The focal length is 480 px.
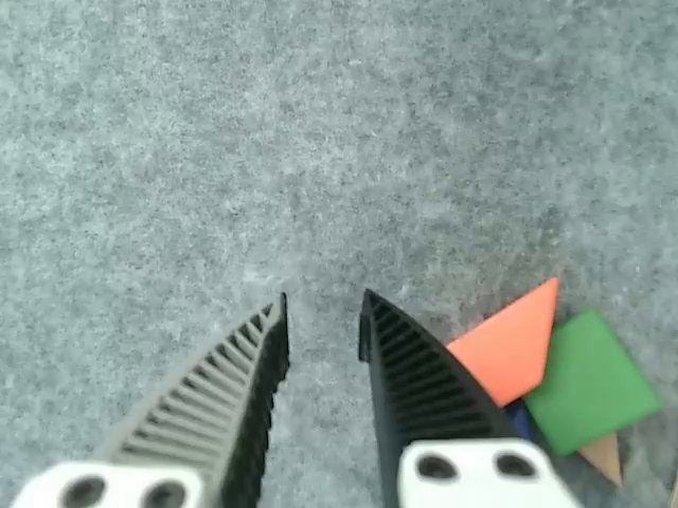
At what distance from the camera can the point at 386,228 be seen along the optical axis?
0.560 feet

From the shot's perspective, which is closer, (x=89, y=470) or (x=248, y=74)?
(x=89, y=470)

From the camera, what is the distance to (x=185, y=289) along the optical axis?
16.8cm

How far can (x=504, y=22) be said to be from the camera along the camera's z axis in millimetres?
177

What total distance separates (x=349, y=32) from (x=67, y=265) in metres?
0.131

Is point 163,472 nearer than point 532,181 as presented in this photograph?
Yes

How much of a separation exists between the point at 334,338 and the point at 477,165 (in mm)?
81

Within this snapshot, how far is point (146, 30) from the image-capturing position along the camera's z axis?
0.176 metres

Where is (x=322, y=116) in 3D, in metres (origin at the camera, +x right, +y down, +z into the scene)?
(-0.005, -0.051, 0.174)

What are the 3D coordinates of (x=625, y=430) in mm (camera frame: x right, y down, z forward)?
(100, 60, 166)

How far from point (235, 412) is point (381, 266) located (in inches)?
3.61

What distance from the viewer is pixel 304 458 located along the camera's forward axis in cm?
16.6

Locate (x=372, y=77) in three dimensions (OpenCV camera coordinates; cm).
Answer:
(1.3, -6.6, 17.6)

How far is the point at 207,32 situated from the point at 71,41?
50mm

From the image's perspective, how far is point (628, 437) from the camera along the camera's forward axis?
0.166 m

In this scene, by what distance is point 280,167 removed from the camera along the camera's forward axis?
0.566 ft

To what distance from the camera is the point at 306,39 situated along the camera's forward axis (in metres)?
0.176

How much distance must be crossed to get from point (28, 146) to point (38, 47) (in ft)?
0.124

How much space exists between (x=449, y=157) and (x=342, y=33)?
6.0 centimetres

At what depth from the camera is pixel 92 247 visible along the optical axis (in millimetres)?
169

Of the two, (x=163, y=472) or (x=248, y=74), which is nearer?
(x=163, y=472)
